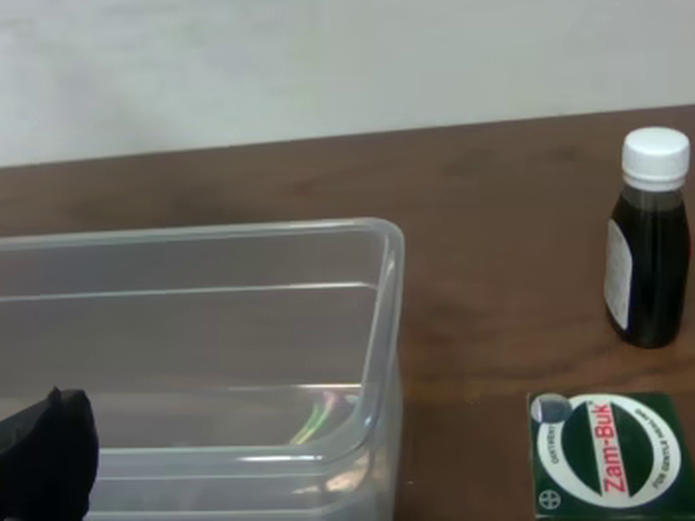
If x were measured rightward from the left edge, which of the container located at x=180, y=354 and the image centre would have the higher x, the centre or the object?
Answer:
the centre
If the picture stays fixed, which way must the frame move to put the bottle located at x=650, y=245 in the centre, left or right?
Answer:
right
